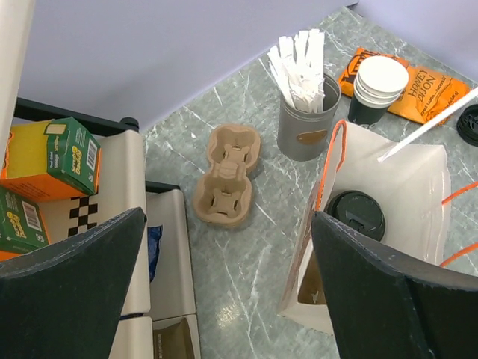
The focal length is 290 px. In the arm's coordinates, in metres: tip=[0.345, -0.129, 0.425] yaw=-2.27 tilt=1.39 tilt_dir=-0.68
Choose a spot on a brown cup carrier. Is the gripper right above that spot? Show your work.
Brown cup carrier: pixel (222, 196)
Spot straight below the gripper: (254, 306)
Offset right in the picture ≈ -0.059 m
Offset up in the picture ≈ 0.199 m
Picture right, in the arm's axes = (cos(yaw), sin(yaw)) = (cos(-2.27), sin(-2.27)) = (-0.644, -0.765)
Picture up, in the arm's axes = (-sin(yaw), cos(yaw)) = (0.765, -0.644)
Move = offset right × picture right + offset up × picture up = -0.059 × (-0.644, -0.765) + 0.199 × (0.765, -0.644) = (0.190, -0.083) m
Target = tip + move = (0.345, -0.129) + (0.190, -0.083) = (0.535, -0.212) m
Length of the move = √(0.190² + (-0.083)²) = 0.207 m
Lined up (within 0.02 m)? 0.207 ≥ 0.02, so no
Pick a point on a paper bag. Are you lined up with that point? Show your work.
Paper bag: pixel (408, 185)
Spot straight below the gripper: (254, 306)
Offset right in the picture ≈ 0.203 m
Offset up in the picture ≈ 0.119 m
Picture right, in the arm's axes = (cos(yaw), sin(yaw)) = (cos(-2.27), sin(-2.27)) = (-0.644, -0.765)
Picture up, in the arm's axes = (-sin(yaw), cos(yaw)) = (0.765, -0.644)
Move = offset right × picture right + offset up × picture up = 0.203 × (-0.644, -0.765) + 0.119 × (0.765, -0.644) = (-0.040, -0.232) m
Target = tip + move = (0.345, -0.129) + (-0.040, -0.232) = (0.305, -0.361) m
Length of the move = √((-0.040)² + (-0.232)²) = 0.235 m
Lined up (within 0.02 m)? 0.235 ≥ 0.02, so no
